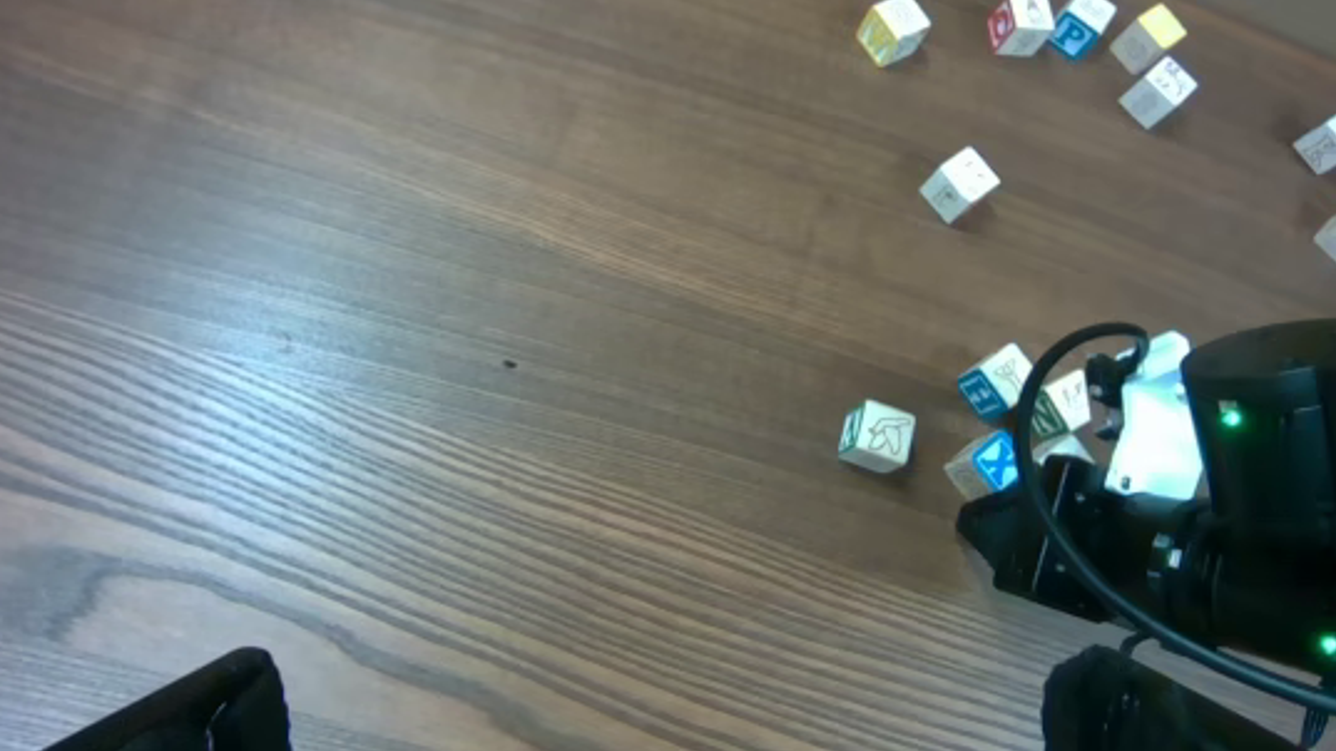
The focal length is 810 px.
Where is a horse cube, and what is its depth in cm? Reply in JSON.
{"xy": [1018, 21], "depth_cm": 54.2}
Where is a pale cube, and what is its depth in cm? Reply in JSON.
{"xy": [964, 180], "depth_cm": 49.8}
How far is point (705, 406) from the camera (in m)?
0.46
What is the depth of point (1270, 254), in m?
0.56
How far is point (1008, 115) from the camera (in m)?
0.56
